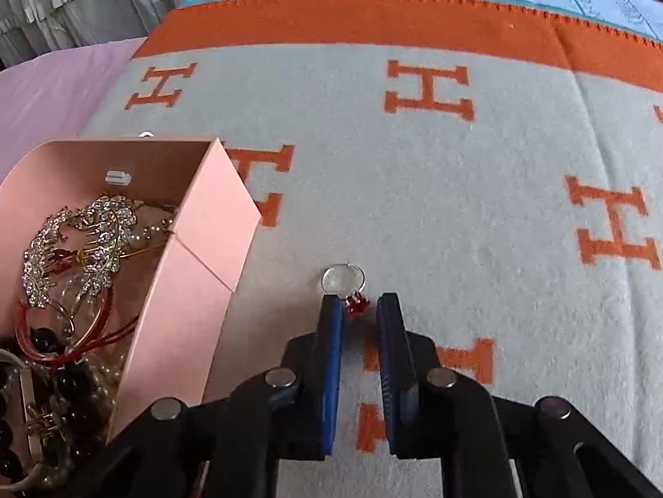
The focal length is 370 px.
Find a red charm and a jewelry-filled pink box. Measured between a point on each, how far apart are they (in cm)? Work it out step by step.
Red charm: pixel (344, 285), depth: about 13.5 cm
Jewelry-filled pink box: pixel (210, 262), depth: about 11.8 cm
Gap across the image: about 4.6 cm
Depth gap = 13.5 - 11.8 = 1.7 cm
Total distance = sqrt(gap across the image^2 + depth gap^2) = sqrt(4.6^2 + 1.7^2) = 4.9 cm
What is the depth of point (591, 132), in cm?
16.3
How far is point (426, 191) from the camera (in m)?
0.153
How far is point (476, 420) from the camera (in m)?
0.064
